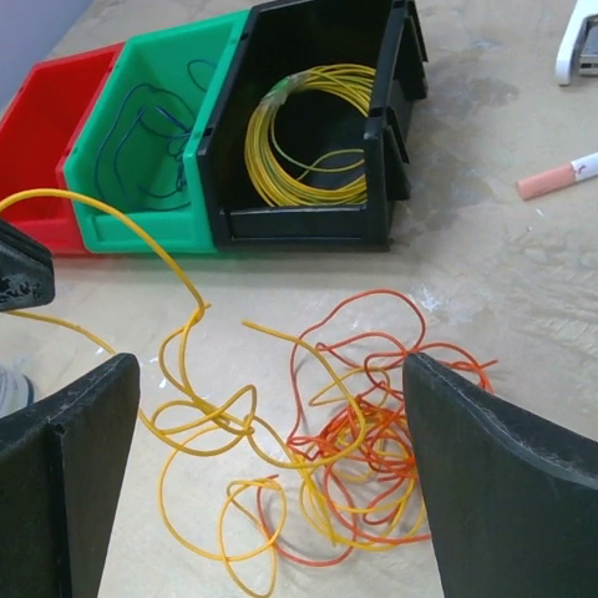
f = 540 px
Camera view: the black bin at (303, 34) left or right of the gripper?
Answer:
right
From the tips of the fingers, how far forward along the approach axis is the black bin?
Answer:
32.2 cm
